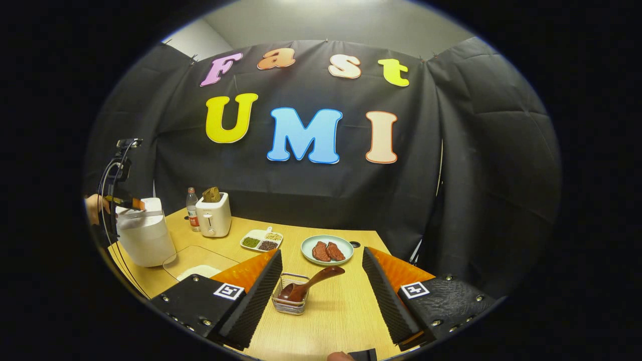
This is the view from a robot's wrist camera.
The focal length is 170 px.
**Question:** Can you tell me whether point (322, 286) or point (440, 140) is closer to the camera? Reply in plain English.
**Answer:** Going with point (322, 286).

**Question:** Can you tell me whether point (252, 236) or point (309, 258) is closer to the camera? Reply in plain English.
**Answer:** Going with point (309, 258).

**Question:** Can you tell me whether point (260, 99) or point (218, 238) is closer to the camera? Reply in plain English.
**Answer:** Going with point (218, 238).

**Question:** What's the depth of point (383, 217) in this frame? Answer in m. Reply in plain English.
**Answer:** About 0.795 m from the camera.

